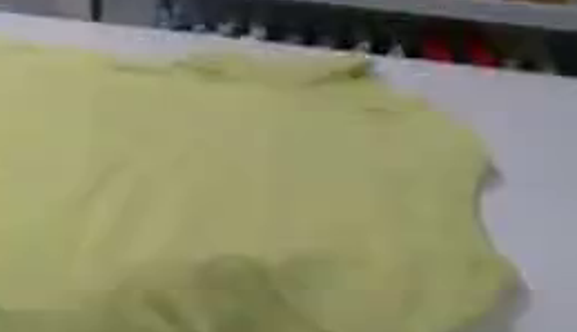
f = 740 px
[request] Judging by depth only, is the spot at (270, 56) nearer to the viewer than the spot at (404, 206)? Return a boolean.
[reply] false
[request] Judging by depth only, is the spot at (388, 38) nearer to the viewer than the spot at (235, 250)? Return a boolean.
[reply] false
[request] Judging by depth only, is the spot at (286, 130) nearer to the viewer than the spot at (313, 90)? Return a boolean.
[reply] true
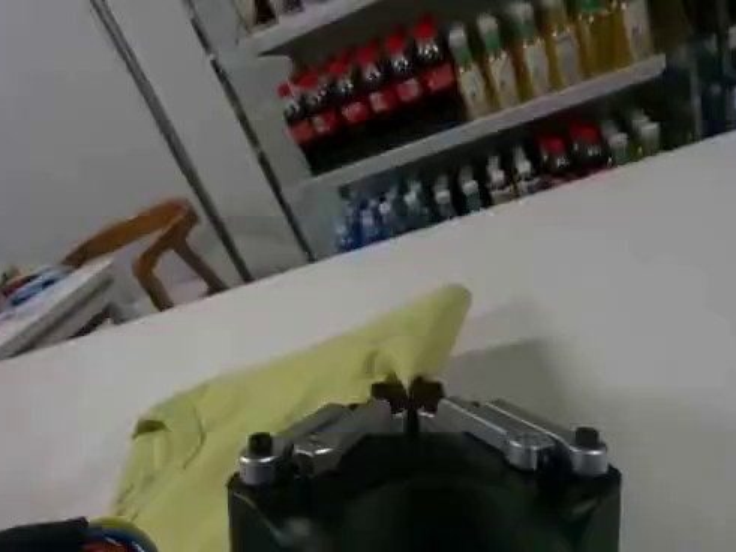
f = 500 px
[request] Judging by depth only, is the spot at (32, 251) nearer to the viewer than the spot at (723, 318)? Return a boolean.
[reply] false
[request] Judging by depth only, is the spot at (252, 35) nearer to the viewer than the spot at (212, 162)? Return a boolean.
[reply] true
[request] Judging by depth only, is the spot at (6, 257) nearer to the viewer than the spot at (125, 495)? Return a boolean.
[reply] false
